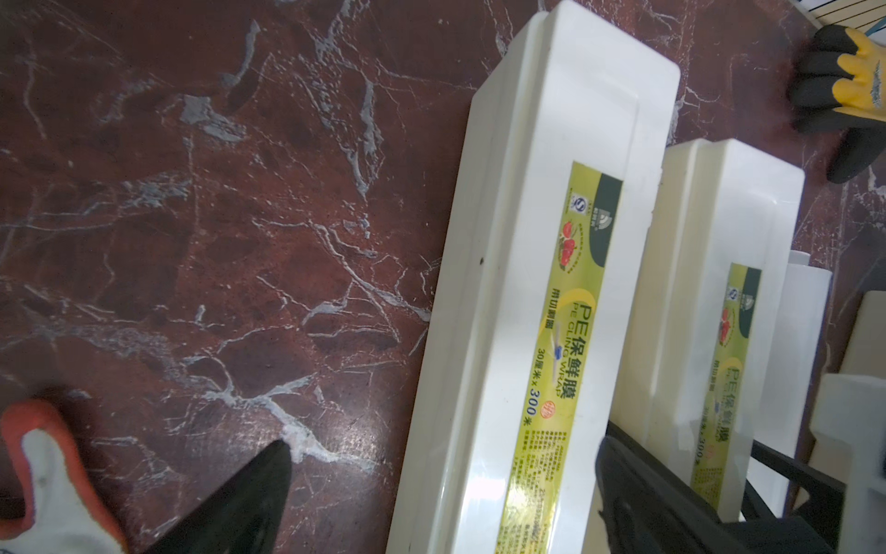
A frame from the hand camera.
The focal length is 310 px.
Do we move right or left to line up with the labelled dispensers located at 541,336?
right
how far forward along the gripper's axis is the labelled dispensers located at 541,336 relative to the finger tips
4.9 cm
